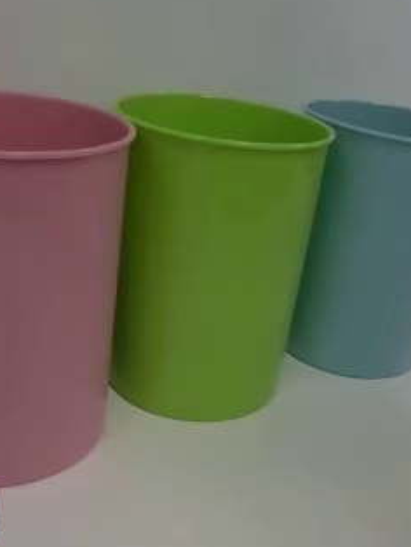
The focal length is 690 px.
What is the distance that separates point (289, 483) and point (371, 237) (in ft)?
0.675

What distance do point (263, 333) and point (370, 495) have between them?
13.8 cm

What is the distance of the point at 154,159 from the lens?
45.7 cm

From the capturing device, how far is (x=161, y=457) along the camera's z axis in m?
0.485

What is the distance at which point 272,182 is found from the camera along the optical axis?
1.476ft

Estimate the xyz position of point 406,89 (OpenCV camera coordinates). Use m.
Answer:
(0.221, -0.202, 0.743)

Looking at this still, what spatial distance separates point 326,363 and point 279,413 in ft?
0.280

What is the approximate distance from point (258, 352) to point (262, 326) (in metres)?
0.022

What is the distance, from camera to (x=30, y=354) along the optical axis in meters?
0.411

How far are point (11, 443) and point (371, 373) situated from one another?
0.317 metres

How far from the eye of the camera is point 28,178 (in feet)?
1.200

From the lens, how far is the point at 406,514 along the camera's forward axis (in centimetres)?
44.0

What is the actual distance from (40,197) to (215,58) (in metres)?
0.292

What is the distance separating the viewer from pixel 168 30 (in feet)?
1.885

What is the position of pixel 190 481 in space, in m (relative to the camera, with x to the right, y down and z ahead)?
(-0.010, 0.141, 0.462)

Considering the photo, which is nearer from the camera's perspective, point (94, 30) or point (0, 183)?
point (0, 183)

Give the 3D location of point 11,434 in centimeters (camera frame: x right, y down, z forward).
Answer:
(-12.0, 10.0, 42.8)

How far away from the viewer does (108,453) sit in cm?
48.2

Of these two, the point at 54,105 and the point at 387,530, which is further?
the point at 54,105

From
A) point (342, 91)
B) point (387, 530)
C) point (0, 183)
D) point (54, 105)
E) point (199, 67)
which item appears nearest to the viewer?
point (0, 183)

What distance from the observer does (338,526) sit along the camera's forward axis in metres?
0.427

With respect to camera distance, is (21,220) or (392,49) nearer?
(21,220)

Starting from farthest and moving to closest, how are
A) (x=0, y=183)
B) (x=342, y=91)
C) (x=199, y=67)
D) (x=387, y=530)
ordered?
1. (x=342, y=91)
2. (x=199, y=67)
3. (x=387, y=530)
4. (x=0, y=183)
